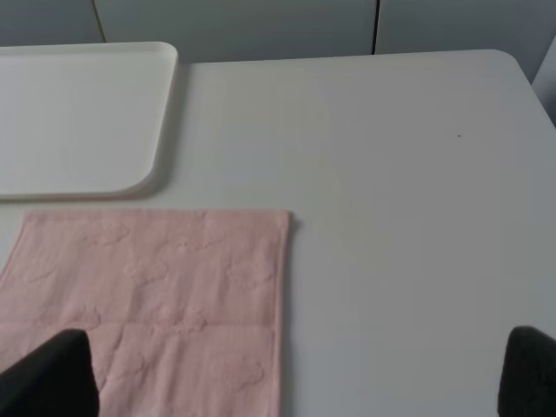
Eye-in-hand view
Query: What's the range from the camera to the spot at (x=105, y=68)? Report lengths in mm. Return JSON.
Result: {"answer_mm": 629}
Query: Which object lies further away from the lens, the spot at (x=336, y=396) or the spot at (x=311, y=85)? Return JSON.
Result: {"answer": "spot at (x=311, y=85)"}
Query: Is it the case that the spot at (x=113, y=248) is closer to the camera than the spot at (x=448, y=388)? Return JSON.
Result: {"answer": false}
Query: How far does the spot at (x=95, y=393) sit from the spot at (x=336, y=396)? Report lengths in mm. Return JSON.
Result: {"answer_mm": 278}
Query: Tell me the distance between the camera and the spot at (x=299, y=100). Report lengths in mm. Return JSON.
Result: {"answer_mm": 583}
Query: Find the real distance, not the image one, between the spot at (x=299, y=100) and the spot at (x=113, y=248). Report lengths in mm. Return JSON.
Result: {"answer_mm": 259}
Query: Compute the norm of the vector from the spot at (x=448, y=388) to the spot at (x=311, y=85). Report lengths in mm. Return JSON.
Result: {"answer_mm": 359}
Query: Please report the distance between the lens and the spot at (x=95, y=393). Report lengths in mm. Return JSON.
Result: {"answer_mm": 117}
